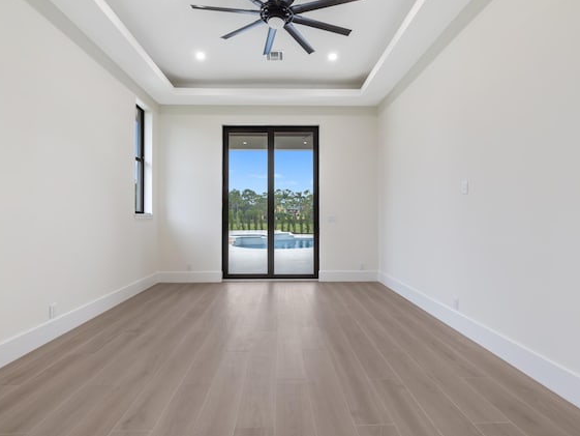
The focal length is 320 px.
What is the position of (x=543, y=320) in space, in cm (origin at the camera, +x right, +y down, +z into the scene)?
(158, 64, 201)

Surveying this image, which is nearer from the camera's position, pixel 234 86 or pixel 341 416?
pixel 341 416

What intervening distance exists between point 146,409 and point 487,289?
251cm

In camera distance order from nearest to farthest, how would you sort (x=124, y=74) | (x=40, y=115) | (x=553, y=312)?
(x=553, y=312)
(x=40, y=115)
(x=124, y=74)

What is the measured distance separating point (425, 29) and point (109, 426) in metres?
3.90

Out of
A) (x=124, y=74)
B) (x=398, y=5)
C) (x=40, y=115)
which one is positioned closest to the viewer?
(x=40, y=115)

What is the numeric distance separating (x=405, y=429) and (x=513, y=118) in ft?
6.95

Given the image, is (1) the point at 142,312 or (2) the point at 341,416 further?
(1) the point at 142,312

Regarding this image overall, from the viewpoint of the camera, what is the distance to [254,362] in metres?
2.22

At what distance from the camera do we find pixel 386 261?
16.0 feet

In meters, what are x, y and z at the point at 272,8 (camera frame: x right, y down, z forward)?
(-0.15, -1.82, 2.75)

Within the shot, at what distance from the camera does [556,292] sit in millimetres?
1921

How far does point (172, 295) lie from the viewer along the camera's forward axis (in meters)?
4.19

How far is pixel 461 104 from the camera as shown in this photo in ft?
9.48

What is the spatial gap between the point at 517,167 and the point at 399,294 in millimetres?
2478

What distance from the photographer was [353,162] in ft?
17.1

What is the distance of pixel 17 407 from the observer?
167cm

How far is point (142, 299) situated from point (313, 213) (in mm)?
2859

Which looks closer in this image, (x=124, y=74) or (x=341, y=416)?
(x=341, y=416)

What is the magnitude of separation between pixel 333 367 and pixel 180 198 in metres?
3.78

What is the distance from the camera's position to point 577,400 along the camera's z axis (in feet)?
5.74

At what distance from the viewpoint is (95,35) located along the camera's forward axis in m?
3.11

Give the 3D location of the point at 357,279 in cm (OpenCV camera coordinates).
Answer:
(108, 99, 516)
